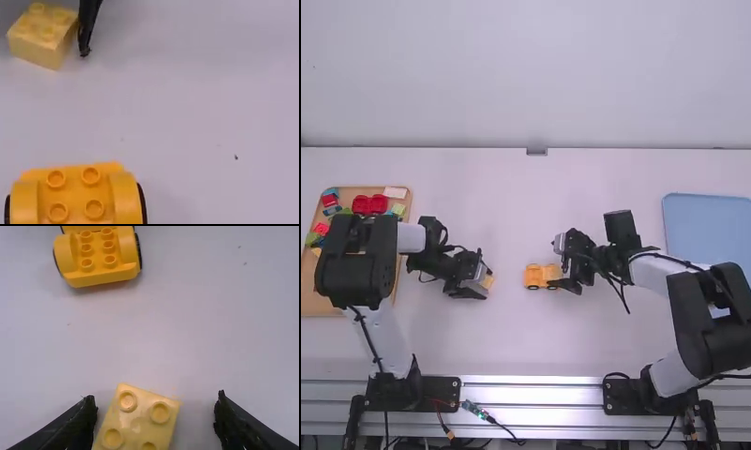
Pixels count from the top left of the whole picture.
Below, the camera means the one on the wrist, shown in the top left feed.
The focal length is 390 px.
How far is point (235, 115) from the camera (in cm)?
23.2
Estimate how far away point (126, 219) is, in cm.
16.3
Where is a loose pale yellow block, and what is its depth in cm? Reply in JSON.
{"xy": [42, 36], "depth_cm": 23.1}
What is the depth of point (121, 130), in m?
0.221
